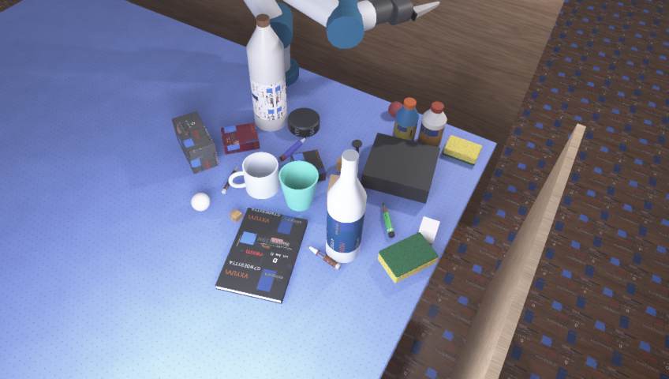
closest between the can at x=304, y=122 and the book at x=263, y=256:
The book.
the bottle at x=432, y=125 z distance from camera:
4.1 feet.
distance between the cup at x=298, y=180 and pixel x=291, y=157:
0.3 feet.
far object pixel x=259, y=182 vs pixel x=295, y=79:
Pixel x=295, y=79.
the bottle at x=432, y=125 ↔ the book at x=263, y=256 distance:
1.7 feet.
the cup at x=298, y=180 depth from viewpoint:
4.0 feet.
